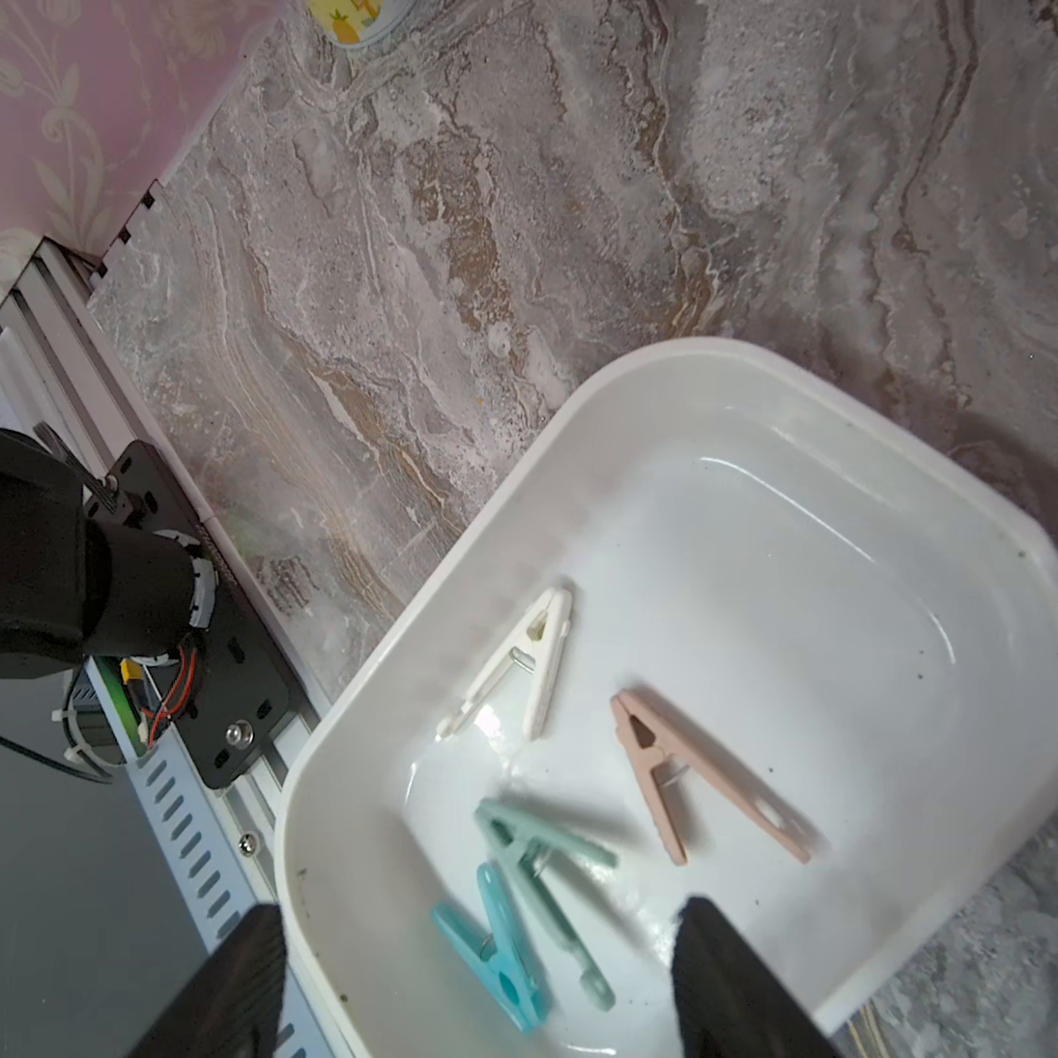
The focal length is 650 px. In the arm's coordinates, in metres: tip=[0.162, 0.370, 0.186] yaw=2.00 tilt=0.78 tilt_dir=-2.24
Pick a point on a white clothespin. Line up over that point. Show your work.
White clothespin: at (536, 642)
Going straight down, the gripper lands at: (655, 811)
Gap right in the picture ≈ -0.045 m
Gap up in the picture ≈ 0.060 m
Picture right, in the arm's axes = (cos(yaw), sin(yaw)) = (cos(2.00), sin(2.00)) = (-0.416, 0.909)
Picture up, in the arm's axes = (-sin(yaw), cos(yaw)) = (-0.909, -0.416)
Move = gap right × picture right + gap up × picture up = -0.045 × (-0.416, 0.909) + 0.060 × (-0.909, -0.416) = (-0.036, -0.066) m
Goal = tip + move = (0.162, 0.370) + (-0.036, -0.066) = (0.126, 0.304) m
Length of the move = √((-0.036)² + (-0.066)²) = 0.075 m
Already lined up (within 0.02 m)? 0.075 ≥ 0.02, so no
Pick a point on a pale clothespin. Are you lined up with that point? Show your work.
Pale clothespin: at (652, 738)
Going straight down, the gripper lands at: (655, 811)
Gap right in the picture ≈ -0.001 m
Gap up in the picture ≈ 0.025 m
Picture right, in the arm's axes = (cos(yaw), sin(yaw)) = (cos(2.00), sin(2.00)) = (-0.416, 0.909)
Picture up, in the arm's axes = (-sin(yaw), cos(yaw)) = (-0.909, -0.416)
Move = gap right × picture right + gap up × picture up = -0.001 × (-0.416, 0.909) + 0.025 × (-0.909, -0.416) = (-0.022, -0.011) m
Goal = tip + move = (0.162, 0.370) + (-0.022, -0.011) = (0.140, 0.359) m
Length of the move = √((-0.022)² + (-0.011)²) = 0.025 m
Lined up (within 0.02 m)? 0.025 ≥ 0.02, so no
